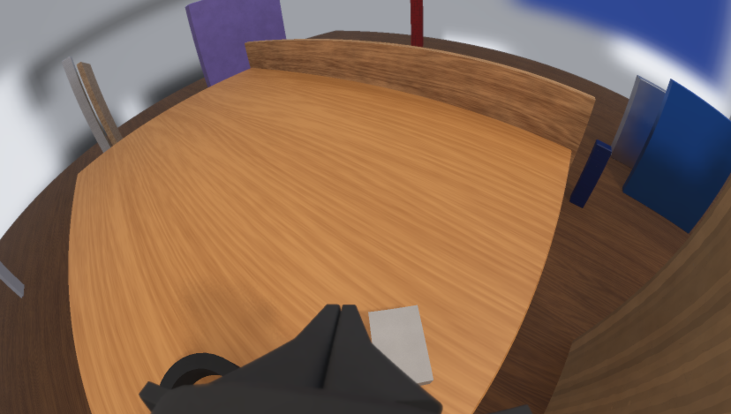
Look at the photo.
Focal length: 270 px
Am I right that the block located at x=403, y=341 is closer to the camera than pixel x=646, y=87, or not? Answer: yes
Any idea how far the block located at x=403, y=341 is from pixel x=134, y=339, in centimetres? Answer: 29.8 centimetres
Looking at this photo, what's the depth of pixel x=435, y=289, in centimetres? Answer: 24.6 centimetres
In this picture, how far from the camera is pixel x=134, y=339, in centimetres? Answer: 20.7 centimetres
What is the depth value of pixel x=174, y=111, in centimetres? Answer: 70.5 centimetres
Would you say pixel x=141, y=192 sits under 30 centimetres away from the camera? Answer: no
